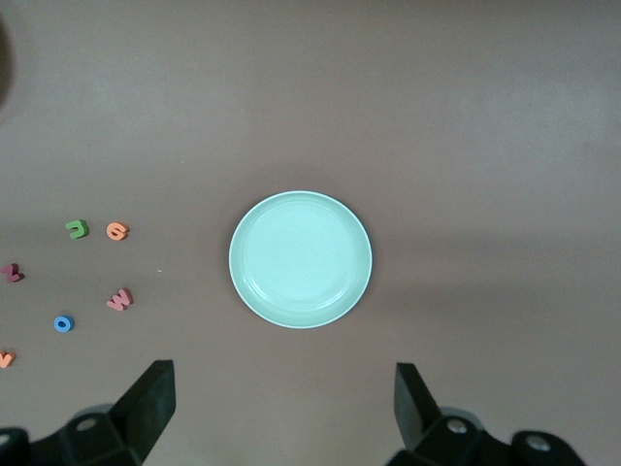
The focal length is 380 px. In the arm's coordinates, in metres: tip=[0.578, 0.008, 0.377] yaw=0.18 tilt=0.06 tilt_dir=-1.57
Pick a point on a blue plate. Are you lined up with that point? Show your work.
Blue plate: pixel (301, 261)
Where the gripper would land: (305, 230)
Error right in the picture ≈ -0.007 m
Error up in the picture ≈ -0.045 m
Picture right, in the arm's axes = (cos(yaw), sin(yaw)) = (cos(0.18), sin(0.18)) = (0.984, 0.179)
Picture up, in the arm's axes = (-sin(yaw), cos(yaw)) = (-0.179, 0.984)
Move = error right · picture right + error up · picture up = -0.007 · (0.984, 0.179) + (-0.045) · (-0.179, 0.984) = (0.001, -0.046) m
Target = tip + move = (0.578, 0.008) + (0.001, -0.046) = (0.579, -0.038) m
Distance to move = √(0.001² + (-0.046)²) = 0.046 m
Lined up (within 0.02 m)? 0.046 ≥ 0.02, so no
